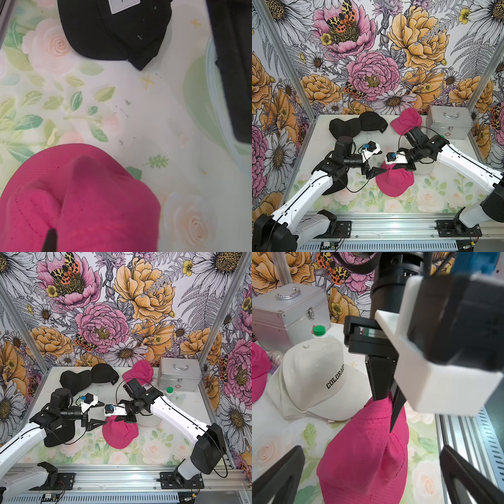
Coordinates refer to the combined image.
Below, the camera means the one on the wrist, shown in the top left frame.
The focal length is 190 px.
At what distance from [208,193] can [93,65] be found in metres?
0.281

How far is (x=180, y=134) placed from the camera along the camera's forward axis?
38.4 cm

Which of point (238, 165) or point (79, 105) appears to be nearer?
point (79, 105)

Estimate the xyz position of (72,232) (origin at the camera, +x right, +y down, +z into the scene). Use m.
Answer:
(-0.019, 0.037, 0.067)

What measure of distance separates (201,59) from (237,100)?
387 mm

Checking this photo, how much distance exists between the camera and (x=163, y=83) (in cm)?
39.7

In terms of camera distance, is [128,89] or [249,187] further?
[249,187]

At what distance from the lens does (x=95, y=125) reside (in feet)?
1.044

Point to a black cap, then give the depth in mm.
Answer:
(118, 10), 344 mm

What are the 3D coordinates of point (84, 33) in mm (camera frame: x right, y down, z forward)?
(-75, -155, 336)

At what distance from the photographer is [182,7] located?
472 mm

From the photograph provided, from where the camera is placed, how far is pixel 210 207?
1.207 feet

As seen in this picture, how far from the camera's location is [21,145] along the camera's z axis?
26.1 cm

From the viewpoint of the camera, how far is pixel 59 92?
306 millimetres

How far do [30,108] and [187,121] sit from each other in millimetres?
283

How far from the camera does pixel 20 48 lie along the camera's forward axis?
297mm

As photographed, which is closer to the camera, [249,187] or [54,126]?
[54,126]

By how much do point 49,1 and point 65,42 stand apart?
9.3 centimetres
